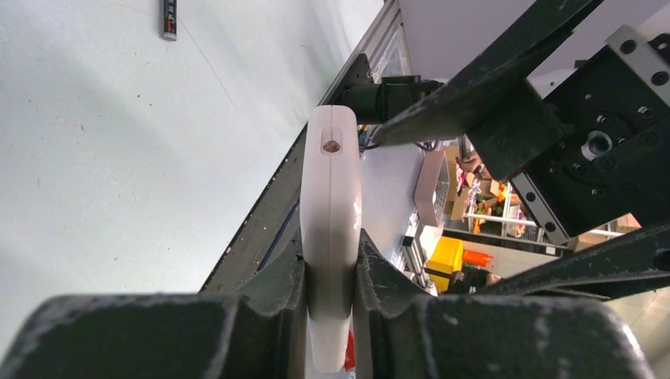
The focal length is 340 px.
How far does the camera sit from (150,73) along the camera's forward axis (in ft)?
0.902

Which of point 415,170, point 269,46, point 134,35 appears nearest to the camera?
point 134,35

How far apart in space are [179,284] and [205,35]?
0.236 meters

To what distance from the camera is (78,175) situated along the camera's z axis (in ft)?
0.782

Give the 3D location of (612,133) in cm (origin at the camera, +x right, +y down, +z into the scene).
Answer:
(13.7, -2.8, 16.7)

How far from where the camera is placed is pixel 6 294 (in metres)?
0.212

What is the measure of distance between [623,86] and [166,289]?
13.94 inches

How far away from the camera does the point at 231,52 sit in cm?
34.5

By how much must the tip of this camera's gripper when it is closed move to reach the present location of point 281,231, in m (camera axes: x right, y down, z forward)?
(-0.071, 0.035, 0.290)

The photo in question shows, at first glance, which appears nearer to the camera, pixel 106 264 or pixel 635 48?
pixel 635 48

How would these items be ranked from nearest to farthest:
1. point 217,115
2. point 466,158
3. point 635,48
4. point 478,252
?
point 635,48 < point 217,115 < point 466,158 < point 478,252

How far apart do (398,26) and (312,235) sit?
72.3 centimetres

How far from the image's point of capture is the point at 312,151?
98 mm

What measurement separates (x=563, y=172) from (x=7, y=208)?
13.10 inches

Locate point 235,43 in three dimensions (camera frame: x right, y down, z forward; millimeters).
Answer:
(-105, -150, 346)

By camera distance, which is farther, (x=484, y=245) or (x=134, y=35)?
(x=484, y=245)

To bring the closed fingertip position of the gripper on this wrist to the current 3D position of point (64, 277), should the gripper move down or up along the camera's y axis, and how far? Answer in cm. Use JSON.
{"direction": "down", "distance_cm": 4.3}

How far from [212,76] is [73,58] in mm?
118

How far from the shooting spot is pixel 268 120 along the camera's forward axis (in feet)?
1.320

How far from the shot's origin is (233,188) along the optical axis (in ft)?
1.205

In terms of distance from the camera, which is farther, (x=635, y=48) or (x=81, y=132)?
(x=81, y=132)

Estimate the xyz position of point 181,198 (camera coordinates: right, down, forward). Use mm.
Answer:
(-144, 8, 312)

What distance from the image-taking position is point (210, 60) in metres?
0.323

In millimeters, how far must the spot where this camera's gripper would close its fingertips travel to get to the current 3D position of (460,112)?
105

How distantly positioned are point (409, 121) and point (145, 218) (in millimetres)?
233

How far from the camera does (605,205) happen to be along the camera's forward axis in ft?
0.574

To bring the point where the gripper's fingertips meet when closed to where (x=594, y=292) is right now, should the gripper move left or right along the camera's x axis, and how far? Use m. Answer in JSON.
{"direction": "right", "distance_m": 0.119}
